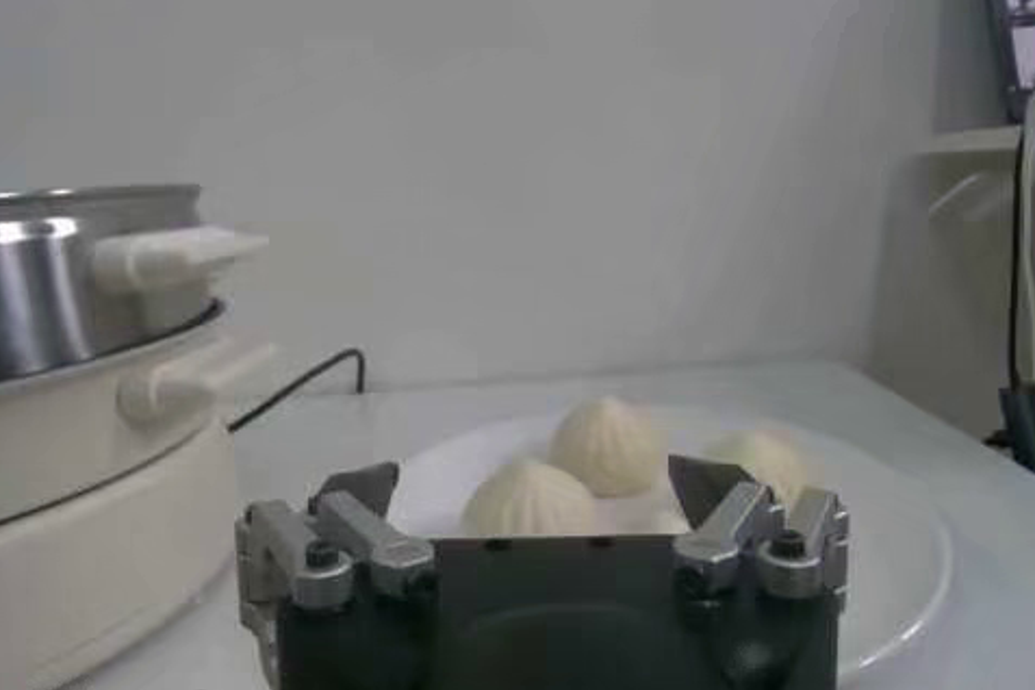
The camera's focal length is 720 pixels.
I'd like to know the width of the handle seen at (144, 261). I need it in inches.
I'd estimate 1.0 in.
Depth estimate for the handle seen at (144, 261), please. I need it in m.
Somewhere near 0.321 m.
